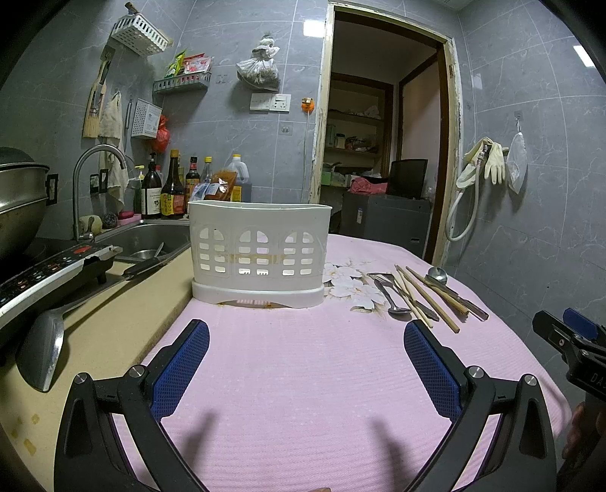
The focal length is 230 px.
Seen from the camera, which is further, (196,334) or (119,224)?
(119,224)

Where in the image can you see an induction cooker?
[49, 273]

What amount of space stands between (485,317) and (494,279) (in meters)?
0.788

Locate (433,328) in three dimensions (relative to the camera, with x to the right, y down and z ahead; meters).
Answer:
(0.171, 0.097, 0.262)

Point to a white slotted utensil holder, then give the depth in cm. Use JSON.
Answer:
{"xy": [260, 253], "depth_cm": 27.5}

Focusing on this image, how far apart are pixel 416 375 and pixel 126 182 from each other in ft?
3.029

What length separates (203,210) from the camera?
0.259m

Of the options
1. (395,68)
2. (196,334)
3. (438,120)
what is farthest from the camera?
(395,68)

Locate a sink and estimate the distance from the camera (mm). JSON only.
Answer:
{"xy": [151, 238], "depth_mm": 702}

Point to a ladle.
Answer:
(41, 347)

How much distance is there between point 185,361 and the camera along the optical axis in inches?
3.16

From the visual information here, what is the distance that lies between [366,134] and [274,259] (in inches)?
89.82

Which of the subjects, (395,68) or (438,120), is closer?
(438,120)

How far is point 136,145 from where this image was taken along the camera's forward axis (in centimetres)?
69.0

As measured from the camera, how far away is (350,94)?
194.5cm

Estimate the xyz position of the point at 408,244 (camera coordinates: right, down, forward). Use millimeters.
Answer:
(696, -72, 1439)

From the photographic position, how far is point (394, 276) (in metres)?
0.433

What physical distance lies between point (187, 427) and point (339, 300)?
25.6 cm

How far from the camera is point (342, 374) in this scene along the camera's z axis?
0.615 feet

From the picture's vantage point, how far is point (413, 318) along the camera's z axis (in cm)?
28.8

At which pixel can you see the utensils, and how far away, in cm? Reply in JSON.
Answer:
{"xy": [428, 298], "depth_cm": 33.6}

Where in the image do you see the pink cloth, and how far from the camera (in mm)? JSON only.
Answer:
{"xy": [303, 378], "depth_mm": 180}

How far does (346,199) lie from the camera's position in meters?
1.740
